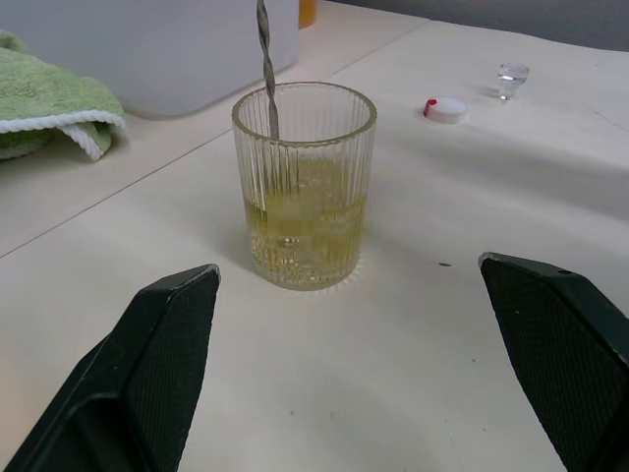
Guess how far the point at <443, 151> is from the lens. Measure in cm. Just the number.
33.3

In this photo, does the cap at <446, 109> lie less than 90 cm from the point the shot was taken from?
yep

How far back from the lens is the point at <270, 107> in cm? Just the number.
20.9

Could you estimate how far the point at <138, 201> is from the camera in cm? Just the number.
28.4

distance from the cap at <446, 109> to the point at <264, 316> in cm? Just the number.
27.7

